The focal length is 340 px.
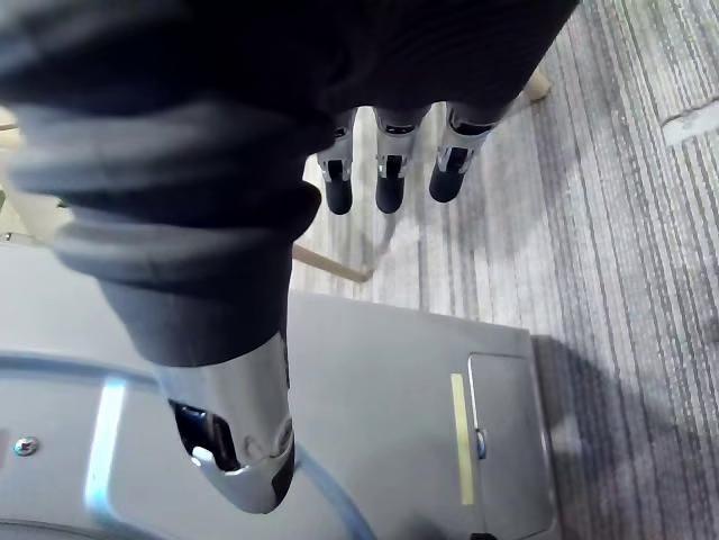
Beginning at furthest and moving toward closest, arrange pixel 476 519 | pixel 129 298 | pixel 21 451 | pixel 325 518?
pixel 476 519, pixel 325 518, pixel 21 451, pixel 129 298

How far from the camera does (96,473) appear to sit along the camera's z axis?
16.1cm

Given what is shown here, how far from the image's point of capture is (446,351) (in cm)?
31.3

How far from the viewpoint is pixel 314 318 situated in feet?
0.819

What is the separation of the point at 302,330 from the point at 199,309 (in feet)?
0.636

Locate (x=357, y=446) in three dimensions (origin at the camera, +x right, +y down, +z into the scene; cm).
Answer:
(0.5, 11.6, 23.9)

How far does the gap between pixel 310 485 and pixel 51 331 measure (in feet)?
0.550

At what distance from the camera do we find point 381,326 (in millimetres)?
280

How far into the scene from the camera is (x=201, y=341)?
54 mm

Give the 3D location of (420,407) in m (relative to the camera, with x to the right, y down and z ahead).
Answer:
(0.059, 0.104, 0.281)

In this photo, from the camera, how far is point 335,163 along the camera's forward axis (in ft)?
0.492

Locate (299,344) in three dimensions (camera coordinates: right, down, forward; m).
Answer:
(-0.036, 0.044, 0.237)

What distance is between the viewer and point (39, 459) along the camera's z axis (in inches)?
5.97

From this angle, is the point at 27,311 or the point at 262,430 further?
the point at 27,311

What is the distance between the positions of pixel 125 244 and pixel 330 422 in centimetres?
21.3

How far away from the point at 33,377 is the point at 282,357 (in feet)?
0.543

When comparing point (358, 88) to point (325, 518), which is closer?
point (358, 88)

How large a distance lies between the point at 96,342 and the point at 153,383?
0.035 metres

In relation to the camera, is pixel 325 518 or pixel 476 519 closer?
pixel 325 518

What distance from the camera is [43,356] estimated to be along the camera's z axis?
161 millimetres

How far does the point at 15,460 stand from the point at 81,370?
44mm

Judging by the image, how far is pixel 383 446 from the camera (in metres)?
0.251

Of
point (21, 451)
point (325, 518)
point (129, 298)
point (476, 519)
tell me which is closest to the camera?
point (129, 298)
